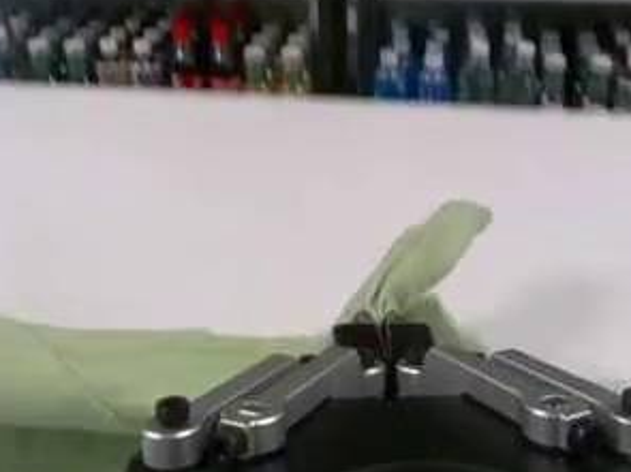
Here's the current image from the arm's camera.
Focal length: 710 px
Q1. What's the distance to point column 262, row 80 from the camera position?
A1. About 135.0 centimeters.

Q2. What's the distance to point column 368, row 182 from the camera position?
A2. About 46.5 centimeters.

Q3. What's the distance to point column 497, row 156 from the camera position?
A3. About 48.4 centimeters.

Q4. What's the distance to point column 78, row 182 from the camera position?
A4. About 47.9 centimeters.

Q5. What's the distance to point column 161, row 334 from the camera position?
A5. About 33.6 centimeters.

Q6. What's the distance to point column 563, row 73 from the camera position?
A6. About 123.2 centimeters.

